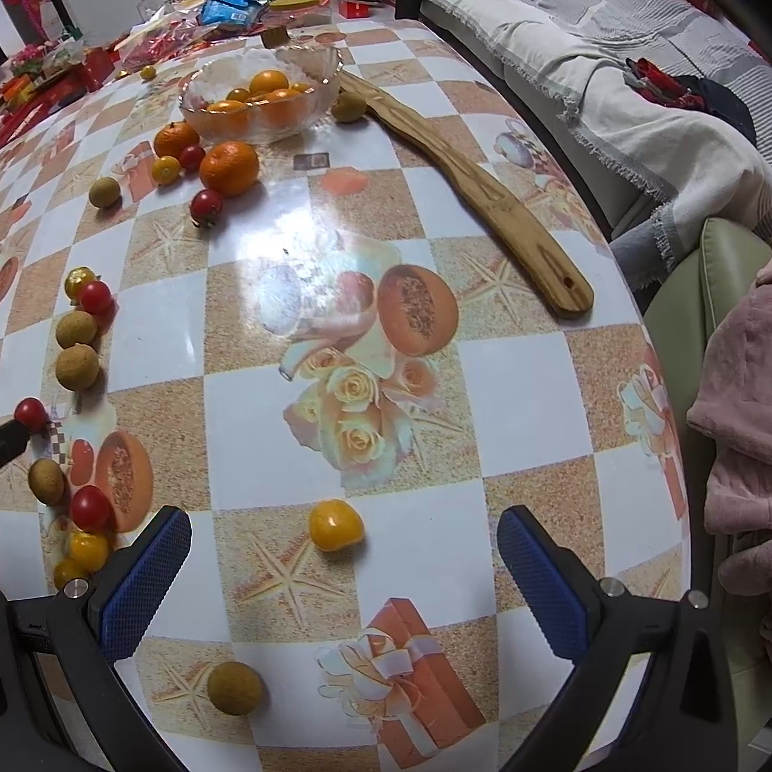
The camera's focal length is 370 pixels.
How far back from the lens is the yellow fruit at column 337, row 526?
14.0 cm
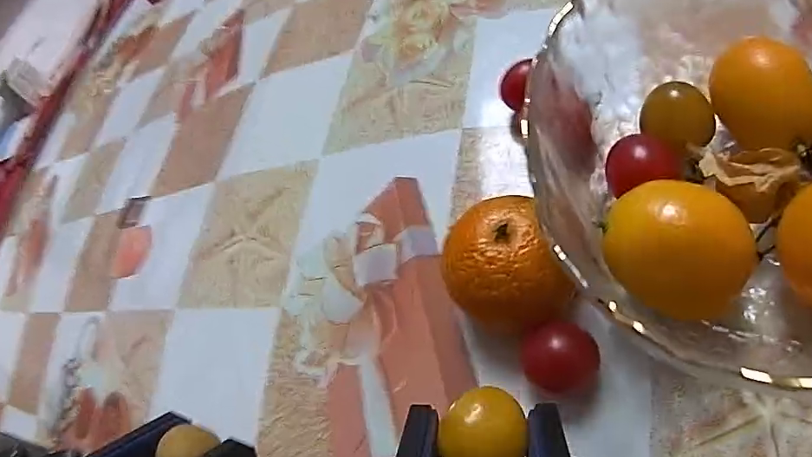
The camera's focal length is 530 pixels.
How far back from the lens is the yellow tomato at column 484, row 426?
11.4 cm
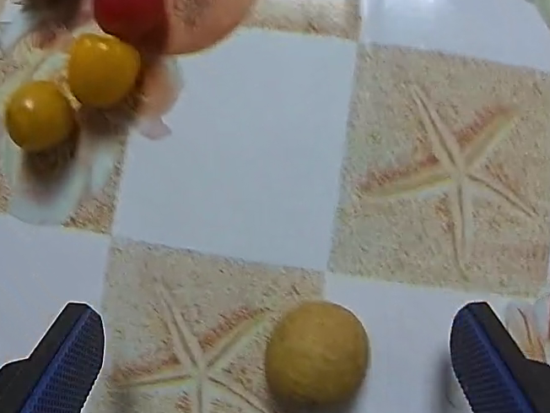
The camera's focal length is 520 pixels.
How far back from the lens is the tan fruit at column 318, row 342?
11.7 cm
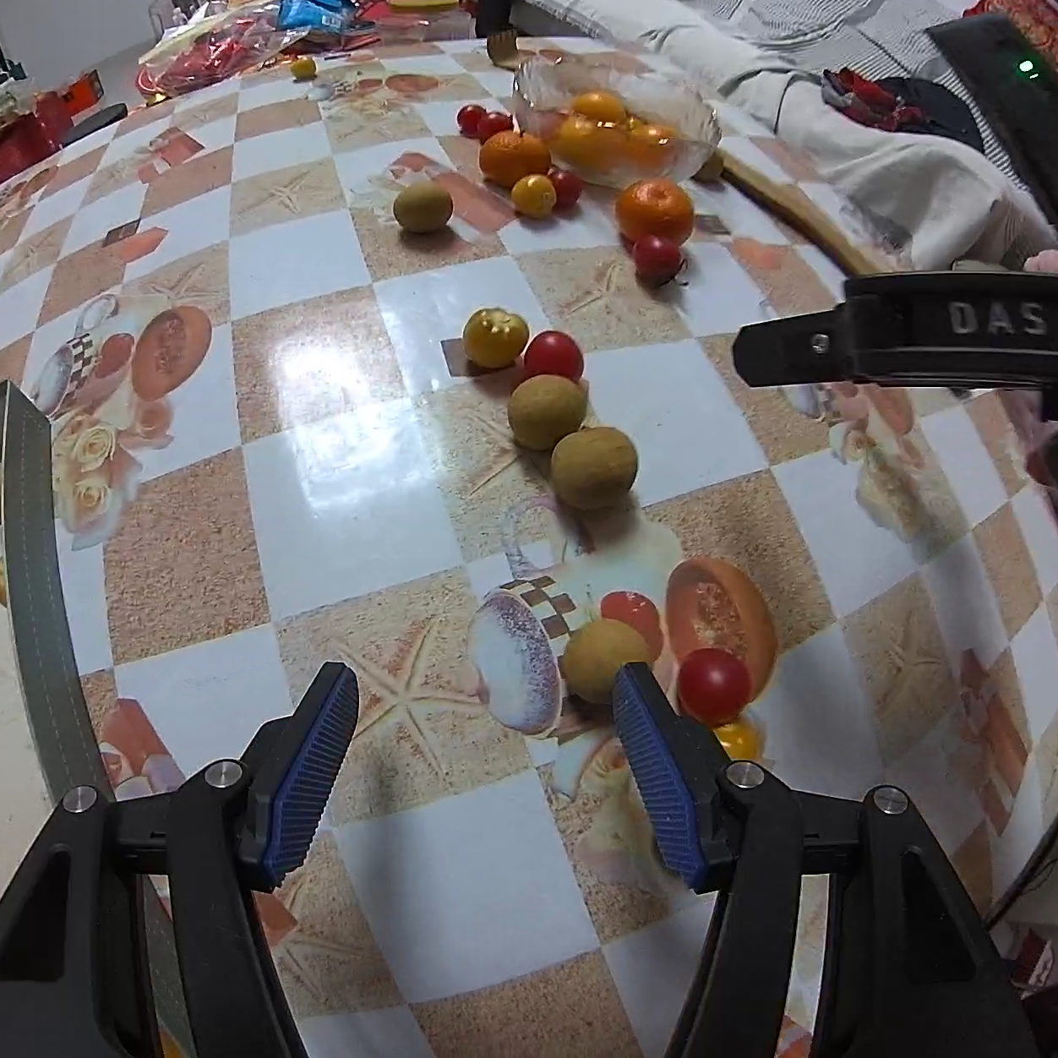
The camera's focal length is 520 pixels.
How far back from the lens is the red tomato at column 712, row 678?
13.9 cm
